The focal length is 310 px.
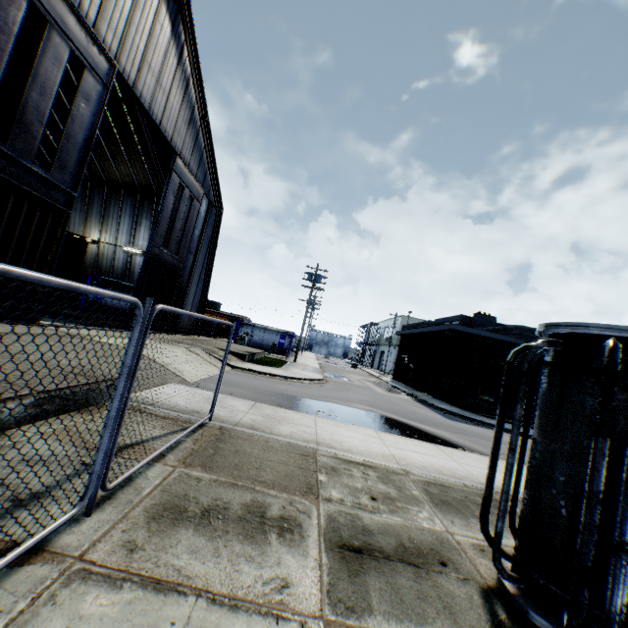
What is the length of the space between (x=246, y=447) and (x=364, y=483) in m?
2.19

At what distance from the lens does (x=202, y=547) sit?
3027mm

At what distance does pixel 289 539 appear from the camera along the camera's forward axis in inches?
136

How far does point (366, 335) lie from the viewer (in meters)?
65.4

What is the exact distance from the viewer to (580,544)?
2512mm

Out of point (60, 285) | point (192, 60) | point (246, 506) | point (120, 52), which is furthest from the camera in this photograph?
point (192, 60)

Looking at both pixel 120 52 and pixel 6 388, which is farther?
pixel 120 52

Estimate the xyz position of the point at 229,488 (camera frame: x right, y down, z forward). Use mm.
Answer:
(-1142, 2344, 4227)

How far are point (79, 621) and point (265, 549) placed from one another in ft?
5.18

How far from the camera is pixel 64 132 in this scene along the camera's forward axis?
10875 mm

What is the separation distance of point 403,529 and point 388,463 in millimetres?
2594

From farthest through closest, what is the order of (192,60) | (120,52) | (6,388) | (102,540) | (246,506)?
(192,60) → (120,52) → (6,388) → (246,506) → (102,540)

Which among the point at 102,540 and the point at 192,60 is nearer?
the point at 102,540

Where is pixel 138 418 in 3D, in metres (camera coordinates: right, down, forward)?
(-3.35, 2.00, 6.01)

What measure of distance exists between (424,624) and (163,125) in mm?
20663

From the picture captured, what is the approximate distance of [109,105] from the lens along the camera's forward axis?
68.8 ft

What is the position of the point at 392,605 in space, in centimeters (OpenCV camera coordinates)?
(71, 264, 284)

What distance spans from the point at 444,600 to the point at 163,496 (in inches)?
125

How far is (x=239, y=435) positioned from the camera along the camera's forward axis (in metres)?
6.39

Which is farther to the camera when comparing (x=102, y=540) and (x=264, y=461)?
(x=264, y=461)

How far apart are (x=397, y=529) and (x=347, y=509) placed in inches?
27.1

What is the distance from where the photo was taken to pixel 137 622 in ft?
7.11

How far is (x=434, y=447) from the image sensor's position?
29.9 feet
